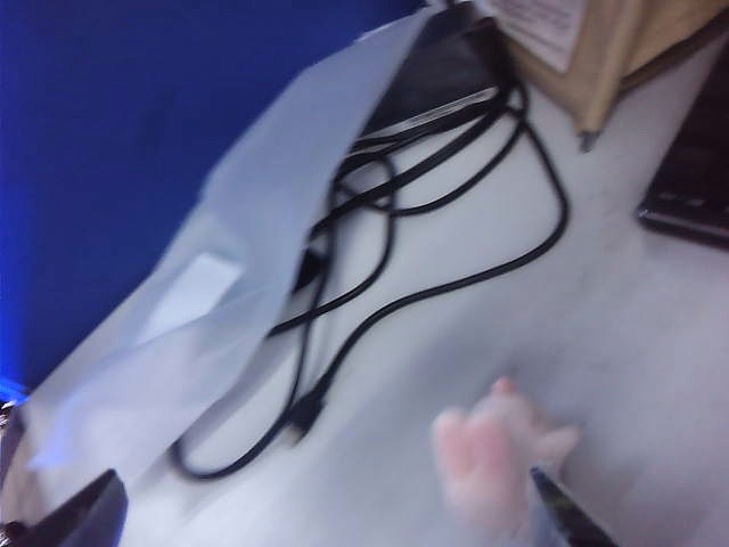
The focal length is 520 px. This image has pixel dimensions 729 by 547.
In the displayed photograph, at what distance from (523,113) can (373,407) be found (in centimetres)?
17.7

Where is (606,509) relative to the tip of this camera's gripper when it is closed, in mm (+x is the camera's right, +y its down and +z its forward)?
(88, 43, 80)

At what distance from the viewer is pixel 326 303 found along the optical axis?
27.4cm

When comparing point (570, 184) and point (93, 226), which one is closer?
point (570, 184)

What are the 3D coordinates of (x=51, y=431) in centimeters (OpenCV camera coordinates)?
(-14.8, 7.4, 24.0)

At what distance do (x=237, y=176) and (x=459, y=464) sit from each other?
201 mm

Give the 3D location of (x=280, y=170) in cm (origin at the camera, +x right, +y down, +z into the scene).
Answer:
(-4.6, -5.2, 26.6)

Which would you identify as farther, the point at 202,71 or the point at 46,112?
the point at 202,71

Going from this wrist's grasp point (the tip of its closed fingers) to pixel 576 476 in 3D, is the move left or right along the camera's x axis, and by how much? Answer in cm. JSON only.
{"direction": "right", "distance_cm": 8.2}

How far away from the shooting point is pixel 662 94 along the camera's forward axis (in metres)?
0.256

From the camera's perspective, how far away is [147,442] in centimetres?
23.8

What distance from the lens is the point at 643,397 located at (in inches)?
7.44

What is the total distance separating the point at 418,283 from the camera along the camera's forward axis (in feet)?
0.850

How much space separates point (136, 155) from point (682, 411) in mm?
291

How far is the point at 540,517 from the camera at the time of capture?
3.35 inches

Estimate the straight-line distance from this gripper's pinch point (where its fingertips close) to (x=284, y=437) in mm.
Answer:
158

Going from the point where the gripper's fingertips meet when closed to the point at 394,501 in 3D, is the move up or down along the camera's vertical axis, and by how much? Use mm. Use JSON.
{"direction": "down", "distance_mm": 55}

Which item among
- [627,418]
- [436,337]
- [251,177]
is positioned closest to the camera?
[627,418]

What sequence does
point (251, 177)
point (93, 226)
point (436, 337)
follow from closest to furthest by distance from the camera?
point (436, 337)
point (251, 177)
point (93, 226)

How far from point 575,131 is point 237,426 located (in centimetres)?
22.6

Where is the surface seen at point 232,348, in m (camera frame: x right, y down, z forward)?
(-0.064, 0.035, 0.241)

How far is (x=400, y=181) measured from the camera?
299 millimetres

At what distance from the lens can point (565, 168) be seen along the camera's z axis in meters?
0.258

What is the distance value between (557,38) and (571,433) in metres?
0.179

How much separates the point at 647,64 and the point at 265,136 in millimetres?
192

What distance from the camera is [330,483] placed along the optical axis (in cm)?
22.3
